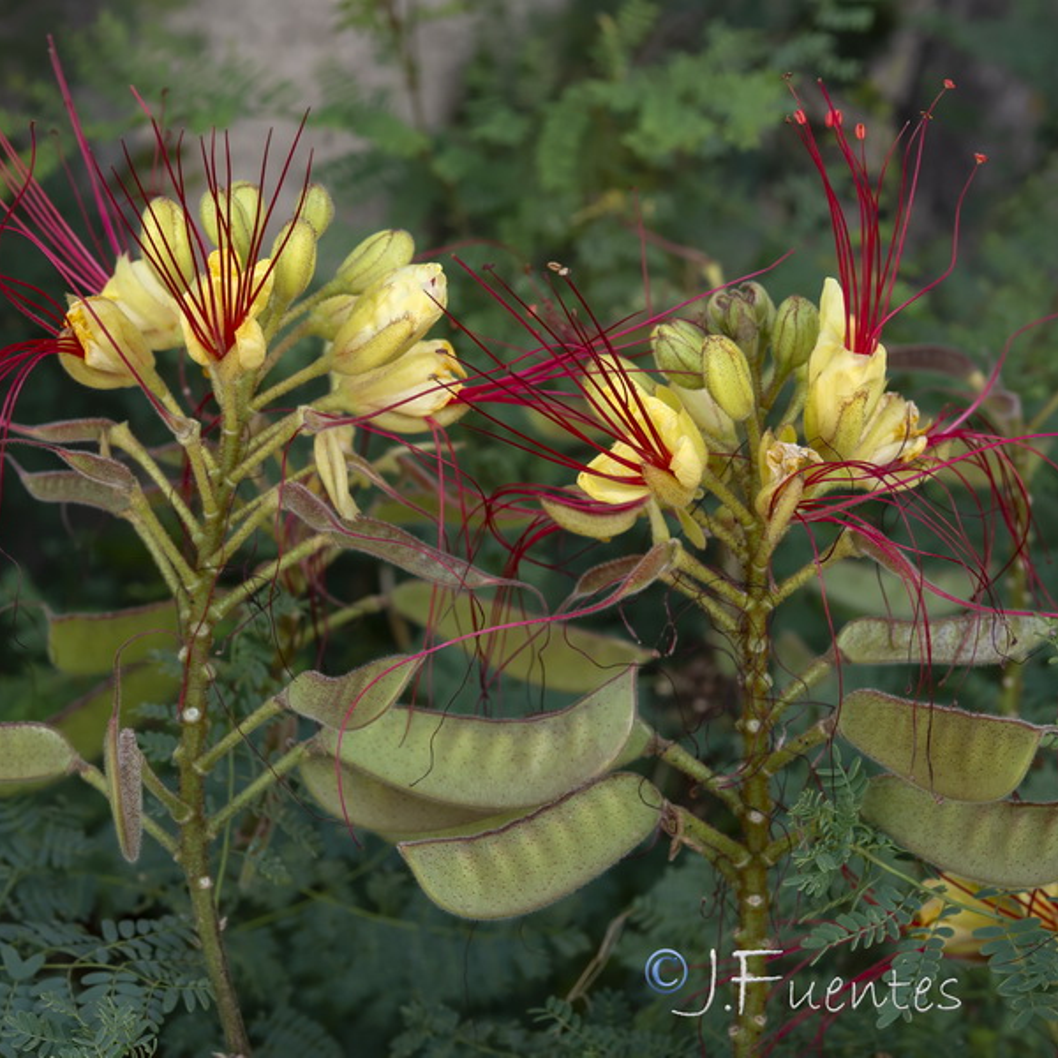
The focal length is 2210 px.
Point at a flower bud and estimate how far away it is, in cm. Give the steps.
Location: (408, 390)
Edge pixels: (341, 402), (466, 376)
Size in the image = √((466 - 341)² + (402 - 376)²) = 128 px
Physical size ≈ 3.4 cm
Depth = focal length × physical size / size in the image = 2210 × 3.4 / 128 = 58.7 cm
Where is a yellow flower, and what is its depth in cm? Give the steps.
Location: (854, 397)
Edge pixels: (822, 286), (884, 466)
Size in the image = √((884 - 822)² + (466 - 286)²) = 190 px
Physical size ≈ 4.8 cm
Depth = focal length × physical size / size in the image = 2210 × 4.8 / 190 = 55.8 cm
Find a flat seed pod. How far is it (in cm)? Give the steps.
Location: (491, 750)
Edge pixels: (318, 746), (628, 736)
Size in the image = √((628 - 318)² + (746 - 736)²) = 310 px
Physical size ≈ 7.8 cm
Depth = focal length × physical size / size in the image = 2210 × 7.8 / 310 = 55.6 cm
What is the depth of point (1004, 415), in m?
0.696
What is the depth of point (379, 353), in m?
0.572
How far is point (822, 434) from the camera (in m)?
0.562
